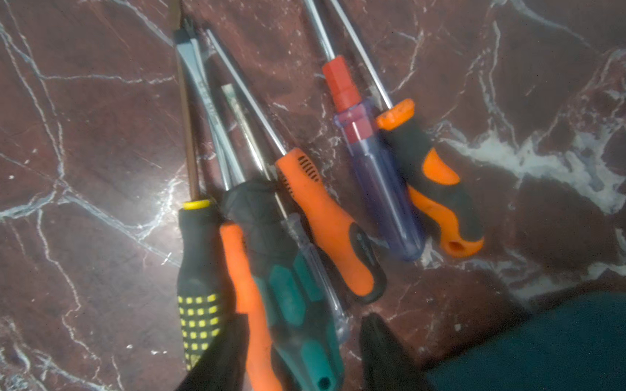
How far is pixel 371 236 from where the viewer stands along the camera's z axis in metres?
0.146

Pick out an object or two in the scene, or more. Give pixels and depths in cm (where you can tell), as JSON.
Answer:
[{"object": "orange handle", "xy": [250, 291]}, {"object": "teal-and-black handle", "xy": [293, 299], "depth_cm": 10.8}, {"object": "storage box", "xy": [585, 349], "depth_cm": 12.7}]

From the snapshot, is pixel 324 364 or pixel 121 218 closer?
pixel 324 364

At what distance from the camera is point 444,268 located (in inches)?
6.02

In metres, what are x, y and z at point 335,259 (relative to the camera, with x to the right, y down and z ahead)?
(0.011, 0.029, 0.124)

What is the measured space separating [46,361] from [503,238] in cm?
28.8

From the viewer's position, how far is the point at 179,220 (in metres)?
0.125

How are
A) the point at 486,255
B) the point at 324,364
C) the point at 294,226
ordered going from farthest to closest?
the point at 486,255 > the point at 294,226 > the point at 324,364

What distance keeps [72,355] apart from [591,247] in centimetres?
32.1

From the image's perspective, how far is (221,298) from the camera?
0.409ft

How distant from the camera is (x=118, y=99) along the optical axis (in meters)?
0.124

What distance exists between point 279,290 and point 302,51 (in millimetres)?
109

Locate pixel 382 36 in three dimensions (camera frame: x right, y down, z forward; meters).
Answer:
(0.035, -0.076, 0.126)

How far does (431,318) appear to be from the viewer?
0.159m

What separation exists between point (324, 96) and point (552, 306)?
183 mm

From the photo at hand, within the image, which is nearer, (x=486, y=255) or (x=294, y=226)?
(x=294, y=226)

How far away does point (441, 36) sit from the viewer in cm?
12.7

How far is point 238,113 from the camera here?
12.9 cm
